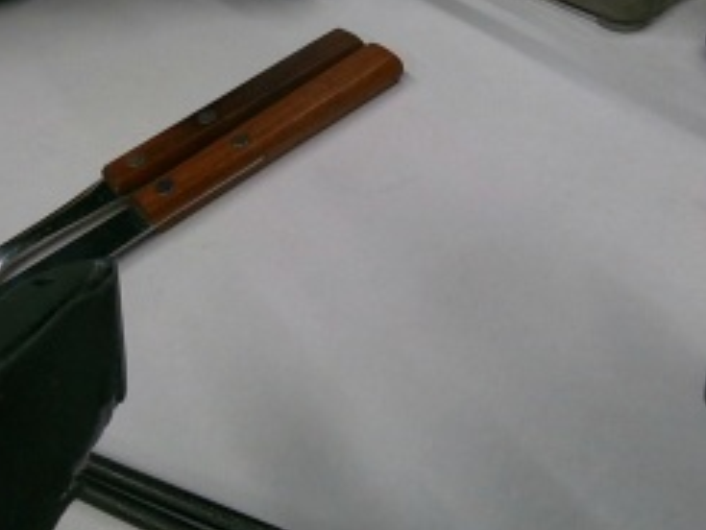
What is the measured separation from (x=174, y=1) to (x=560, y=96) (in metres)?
0.171

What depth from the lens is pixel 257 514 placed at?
134 mm

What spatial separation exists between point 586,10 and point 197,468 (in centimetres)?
19.6

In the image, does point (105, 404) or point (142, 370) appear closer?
point (105, 404)

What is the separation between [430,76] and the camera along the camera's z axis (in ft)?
0.696

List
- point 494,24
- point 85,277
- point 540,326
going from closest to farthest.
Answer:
1. point 85,277
2. point 540,326
3. point 494,24

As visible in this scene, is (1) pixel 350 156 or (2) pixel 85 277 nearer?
(2) pixel 85 277

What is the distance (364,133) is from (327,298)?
63mm

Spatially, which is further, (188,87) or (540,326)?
(188,87)

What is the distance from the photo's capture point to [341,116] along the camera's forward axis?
20.4 centimetres

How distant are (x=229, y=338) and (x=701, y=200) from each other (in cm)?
13.0

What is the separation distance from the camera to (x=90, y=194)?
0.625 feet

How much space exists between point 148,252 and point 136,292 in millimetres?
14

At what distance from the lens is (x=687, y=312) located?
0.486ft

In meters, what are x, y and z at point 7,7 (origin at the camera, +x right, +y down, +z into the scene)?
(-0.162, -0.121, 0.285)

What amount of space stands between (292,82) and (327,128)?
0.064 feet

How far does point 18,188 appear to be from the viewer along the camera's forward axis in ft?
0.679

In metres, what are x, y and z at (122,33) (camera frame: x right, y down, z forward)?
(-0.097, -0.097, 0.257)

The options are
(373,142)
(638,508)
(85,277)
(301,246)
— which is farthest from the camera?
(373,142)

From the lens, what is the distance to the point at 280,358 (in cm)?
15.6

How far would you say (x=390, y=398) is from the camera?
0.478 ft

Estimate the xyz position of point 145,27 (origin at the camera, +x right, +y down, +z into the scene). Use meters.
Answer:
(-0.087, -0.100, 0.258)

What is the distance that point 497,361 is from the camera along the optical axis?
148 mm
